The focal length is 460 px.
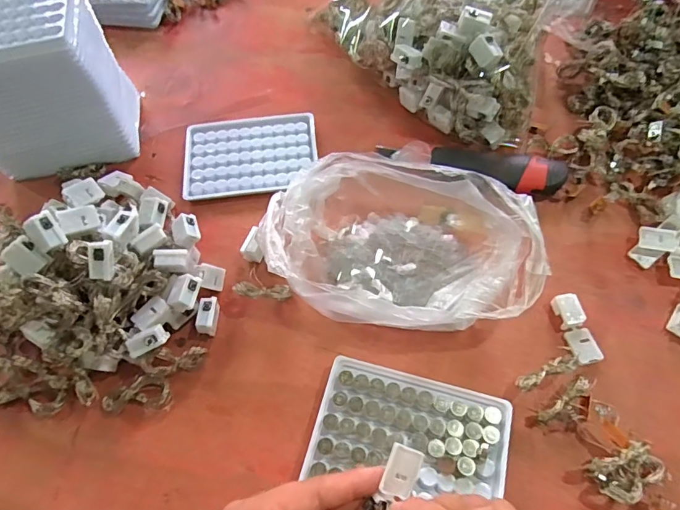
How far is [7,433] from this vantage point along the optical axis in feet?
1.107

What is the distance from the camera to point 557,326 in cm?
36.4

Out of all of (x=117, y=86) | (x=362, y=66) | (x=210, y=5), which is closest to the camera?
(x=117, y=86)

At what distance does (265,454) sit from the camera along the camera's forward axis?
327 mm

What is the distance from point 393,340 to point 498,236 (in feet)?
0.387

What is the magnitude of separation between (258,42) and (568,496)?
54.3 cm

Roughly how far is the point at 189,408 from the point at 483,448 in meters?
0.212

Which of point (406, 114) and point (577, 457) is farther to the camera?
point (406, 114)

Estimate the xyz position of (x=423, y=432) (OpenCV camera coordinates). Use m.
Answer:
(0.057, 0.122, 0.316)

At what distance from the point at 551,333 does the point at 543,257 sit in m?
0.070

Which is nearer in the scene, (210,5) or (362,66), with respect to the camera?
(362,66)

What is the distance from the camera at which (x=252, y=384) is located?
1.152 ft

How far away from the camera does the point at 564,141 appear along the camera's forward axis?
44.5 cm

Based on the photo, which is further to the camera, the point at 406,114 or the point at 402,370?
the point at 406,114

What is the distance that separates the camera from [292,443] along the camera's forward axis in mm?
330

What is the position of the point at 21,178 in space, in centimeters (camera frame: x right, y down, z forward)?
(-31.8, -7.7, 45.7)

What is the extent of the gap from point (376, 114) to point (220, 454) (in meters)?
0.353

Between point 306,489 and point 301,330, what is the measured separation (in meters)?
0.145

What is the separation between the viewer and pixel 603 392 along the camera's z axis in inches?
13.54

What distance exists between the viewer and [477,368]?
1.152ft

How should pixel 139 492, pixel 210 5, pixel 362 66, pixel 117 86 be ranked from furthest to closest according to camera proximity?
pixel 210 5
pixel 362 66
pixel 117 86
pixel 139 492

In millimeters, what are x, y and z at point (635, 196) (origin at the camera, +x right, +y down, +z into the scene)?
(267, -53, 414)

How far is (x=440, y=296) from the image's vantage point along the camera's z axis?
0.354 meters
